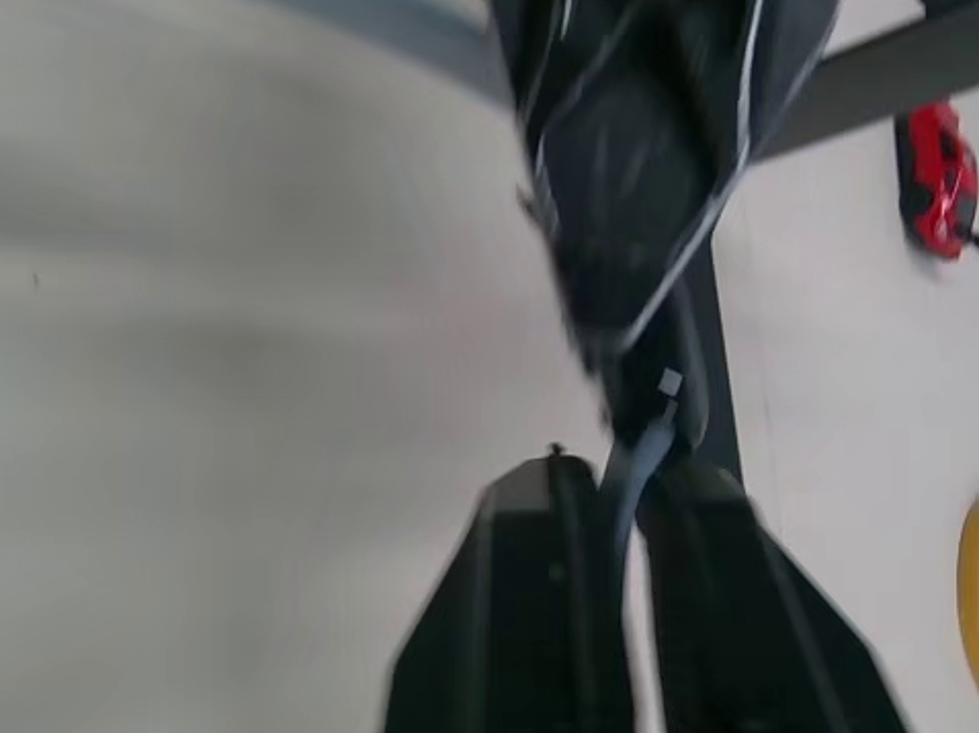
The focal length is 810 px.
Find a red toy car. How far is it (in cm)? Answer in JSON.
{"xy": [937, 160], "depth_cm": 40.8}
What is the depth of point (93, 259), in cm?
13.5
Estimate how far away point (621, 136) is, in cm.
7.4
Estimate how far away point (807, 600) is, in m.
0.069
